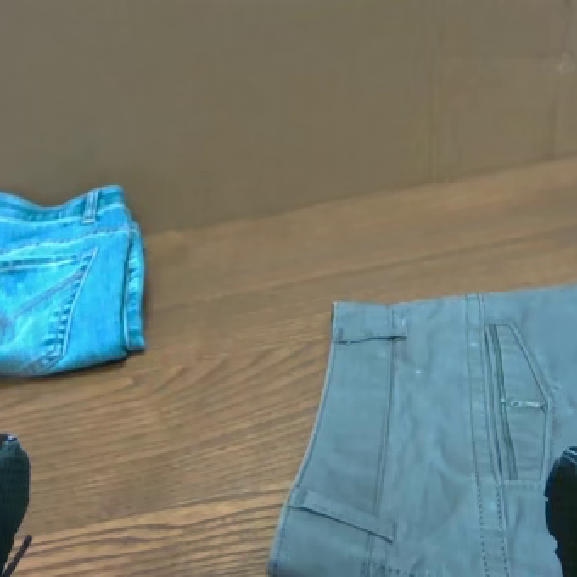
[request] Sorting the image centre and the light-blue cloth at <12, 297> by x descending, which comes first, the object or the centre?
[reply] the centre
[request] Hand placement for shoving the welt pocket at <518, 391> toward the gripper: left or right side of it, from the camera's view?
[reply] right
